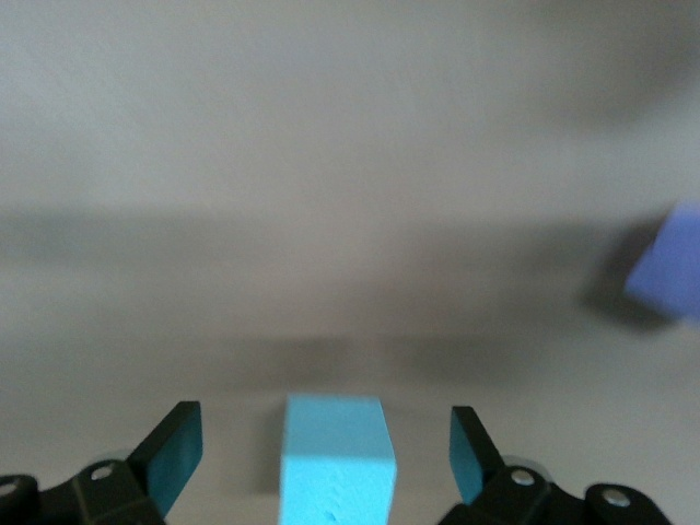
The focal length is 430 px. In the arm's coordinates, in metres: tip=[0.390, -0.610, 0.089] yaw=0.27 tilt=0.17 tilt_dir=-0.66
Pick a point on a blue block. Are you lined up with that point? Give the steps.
Blue block: pixel (339, 462)
Going straight down, the gripper lands at: (320, 333)
Offset right in the picture ~ 0.007 m
Offset up in the picture ~ -0.047 m
Picture right, in the arm's axes = (cos(yaw), sin(yaw)) = (cos(0.27), sin(0.27)) = (0.964, 0.267)
Picture up, in the arm's axes = (-sin(yaw), cos(yaw)) = (-0.267, 0.964)
Move = offset right * picture right + offset up * picture up = 0.007 * (0.964, 0.267) + (-0.047) * (-0.267, 0.964) = (0.019, -0.043) m
New position = tip + move = (0.390, -0.610) + (0.019, -0.043) = (0.409, -0.653) m
Length of the move = sqrt(0.019**2 + (-0.043)**2) = 0.047 m
Lined up (within 0.02 m)? 0.047 >= 0.02, so no
